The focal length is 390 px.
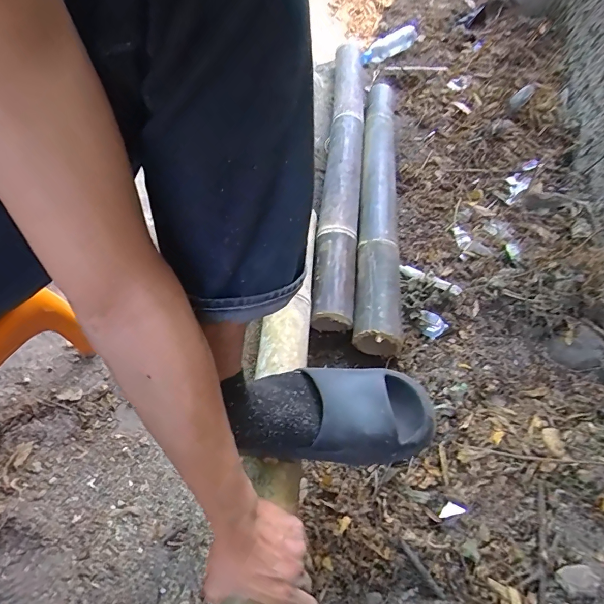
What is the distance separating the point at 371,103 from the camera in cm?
117.2

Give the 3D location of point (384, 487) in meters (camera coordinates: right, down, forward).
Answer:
(0.123, 0.275, 0.586)

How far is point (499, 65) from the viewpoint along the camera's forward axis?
51.99 inches

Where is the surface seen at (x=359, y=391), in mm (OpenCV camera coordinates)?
(72, 112, 495)

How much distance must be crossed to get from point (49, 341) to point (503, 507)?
2.466 feet

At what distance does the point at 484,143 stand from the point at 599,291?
0.55 m

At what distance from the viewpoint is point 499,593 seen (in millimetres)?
502

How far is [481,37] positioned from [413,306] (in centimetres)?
130.9

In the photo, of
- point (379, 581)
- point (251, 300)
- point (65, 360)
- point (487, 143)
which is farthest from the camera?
point (487, 143)

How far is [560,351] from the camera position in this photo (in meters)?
0.69

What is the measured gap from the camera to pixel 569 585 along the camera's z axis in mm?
506

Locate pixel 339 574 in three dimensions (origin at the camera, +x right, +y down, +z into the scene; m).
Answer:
(0.050, 0.359, 0.520)

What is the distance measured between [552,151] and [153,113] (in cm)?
123.0

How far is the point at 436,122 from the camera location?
1.21 meters

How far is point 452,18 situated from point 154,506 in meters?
2.03

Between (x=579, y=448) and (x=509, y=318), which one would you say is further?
(x=509, y=318)

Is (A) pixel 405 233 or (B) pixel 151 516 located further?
(A) pixel 405 233

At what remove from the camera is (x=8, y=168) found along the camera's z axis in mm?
205

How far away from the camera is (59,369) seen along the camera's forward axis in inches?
25.34

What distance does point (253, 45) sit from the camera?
9.18 inches

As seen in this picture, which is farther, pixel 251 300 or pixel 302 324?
pixel 302 324

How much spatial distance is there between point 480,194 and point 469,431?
25.46 inches

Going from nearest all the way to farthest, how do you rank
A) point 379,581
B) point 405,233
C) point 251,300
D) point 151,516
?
point 251,300
point 379,581
point 151,516
point 405,233
